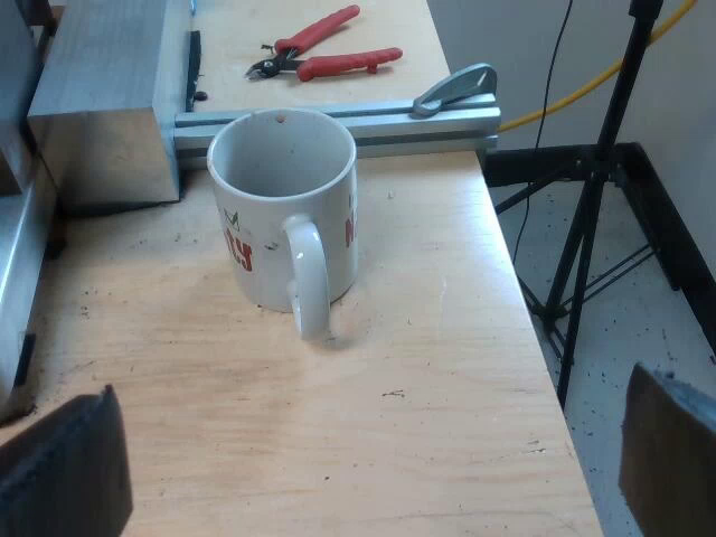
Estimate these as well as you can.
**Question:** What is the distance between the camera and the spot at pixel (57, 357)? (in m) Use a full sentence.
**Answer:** The estimated depth of the spot at pixel (57, 357) from the camera is 0.409 m.

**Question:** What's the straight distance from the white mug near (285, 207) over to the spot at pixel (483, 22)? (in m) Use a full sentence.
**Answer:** The spot at pixel (483, 22) lies at a distance from the white mug near (285, 207) of about 1.035 m.

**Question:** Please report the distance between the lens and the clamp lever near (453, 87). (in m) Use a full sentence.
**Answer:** The range from the camera to the clamp lever near (453, 87) is 0.525 m.

